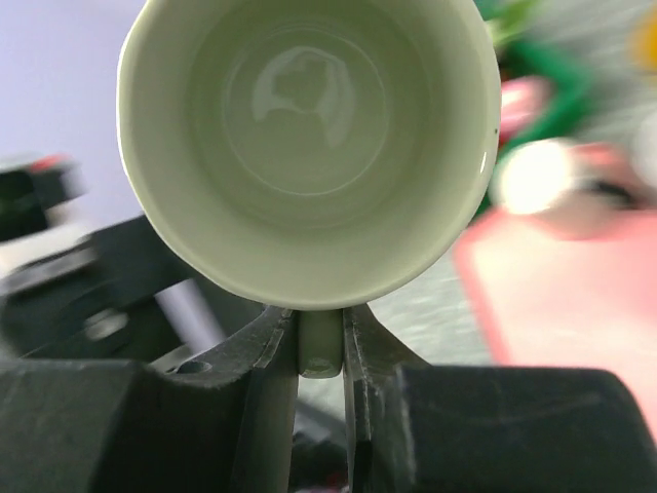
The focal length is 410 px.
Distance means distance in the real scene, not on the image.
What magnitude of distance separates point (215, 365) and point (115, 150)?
865mm

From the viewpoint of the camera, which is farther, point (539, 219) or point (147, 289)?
point (539, 219)

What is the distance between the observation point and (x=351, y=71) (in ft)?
0.430

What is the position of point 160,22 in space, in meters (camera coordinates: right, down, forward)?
(-0.038, -0.049, 0.087)

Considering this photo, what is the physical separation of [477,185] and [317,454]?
0.671 meters

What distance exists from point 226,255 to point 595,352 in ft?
1.361

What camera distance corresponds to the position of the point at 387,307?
2.199 ft

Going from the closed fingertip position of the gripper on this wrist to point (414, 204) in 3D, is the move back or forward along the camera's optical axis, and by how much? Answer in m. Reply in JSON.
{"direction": "back", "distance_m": 0.030}

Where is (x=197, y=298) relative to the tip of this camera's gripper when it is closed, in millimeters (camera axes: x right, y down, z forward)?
(-79, 14, 96)

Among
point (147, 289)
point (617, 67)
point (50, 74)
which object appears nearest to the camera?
point (147, 289)

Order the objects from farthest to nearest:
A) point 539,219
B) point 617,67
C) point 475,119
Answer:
point 617,67
point 539,219
point 475,119

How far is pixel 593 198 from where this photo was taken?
389mm

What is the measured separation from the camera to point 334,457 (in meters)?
0.661

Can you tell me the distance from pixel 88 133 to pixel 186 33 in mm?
828

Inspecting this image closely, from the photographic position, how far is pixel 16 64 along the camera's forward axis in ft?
2.354

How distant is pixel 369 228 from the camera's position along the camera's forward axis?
0.427ft

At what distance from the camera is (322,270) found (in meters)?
0.118

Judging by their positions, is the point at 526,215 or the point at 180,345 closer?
the point at 180,345

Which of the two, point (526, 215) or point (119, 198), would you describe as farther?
point (119, 198)

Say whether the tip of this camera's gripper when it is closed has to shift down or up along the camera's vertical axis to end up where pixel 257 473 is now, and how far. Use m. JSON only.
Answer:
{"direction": "down", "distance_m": 0.024}

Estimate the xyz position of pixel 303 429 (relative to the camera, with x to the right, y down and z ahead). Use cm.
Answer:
(-6.3, 35.0, 75.9)

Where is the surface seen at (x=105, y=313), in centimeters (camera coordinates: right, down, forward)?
(-13.3, 4.0, 23.1)

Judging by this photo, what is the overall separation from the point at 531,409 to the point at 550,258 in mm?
485

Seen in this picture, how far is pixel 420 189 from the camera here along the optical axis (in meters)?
0.120

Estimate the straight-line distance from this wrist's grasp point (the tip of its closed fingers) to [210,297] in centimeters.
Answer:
10.8

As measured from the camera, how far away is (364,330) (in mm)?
98

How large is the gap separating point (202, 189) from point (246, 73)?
4.1 cm
